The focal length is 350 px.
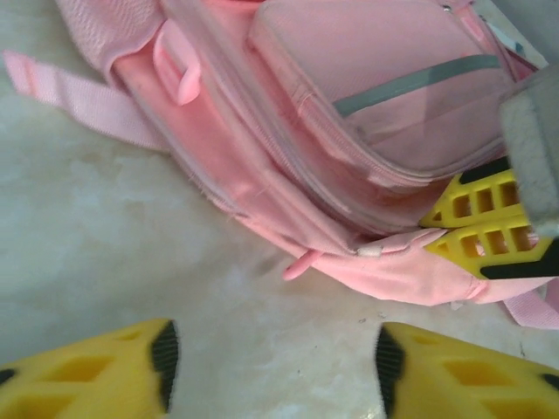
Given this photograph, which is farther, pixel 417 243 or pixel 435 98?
pixel 435 98

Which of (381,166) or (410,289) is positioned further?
(410,289)

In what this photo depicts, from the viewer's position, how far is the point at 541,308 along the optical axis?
253 mm

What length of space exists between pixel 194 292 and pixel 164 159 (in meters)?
0.082

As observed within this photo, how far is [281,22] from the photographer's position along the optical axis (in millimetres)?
201

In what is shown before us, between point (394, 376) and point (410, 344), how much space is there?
0.012 meters

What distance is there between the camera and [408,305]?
22.0 centimetres

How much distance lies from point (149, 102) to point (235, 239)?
0.087m

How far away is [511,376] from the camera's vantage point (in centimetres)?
6.4

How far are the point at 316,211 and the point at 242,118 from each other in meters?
0.058

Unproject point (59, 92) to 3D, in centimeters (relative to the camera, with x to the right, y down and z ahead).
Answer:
(-11.9, -6.7, 18.9)

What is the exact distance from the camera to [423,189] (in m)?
0.188

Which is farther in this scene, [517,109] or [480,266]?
[480,266]

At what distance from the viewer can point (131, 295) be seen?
164 millimetres

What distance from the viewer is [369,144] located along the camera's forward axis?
7.40 inches

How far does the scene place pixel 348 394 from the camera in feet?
0.592

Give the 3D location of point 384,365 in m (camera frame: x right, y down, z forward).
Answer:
(0.029, 0.040, 0.089)

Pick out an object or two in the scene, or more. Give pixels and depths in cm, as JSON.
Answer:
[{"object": "bag", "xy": [384, 114], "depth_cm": 19.8}]
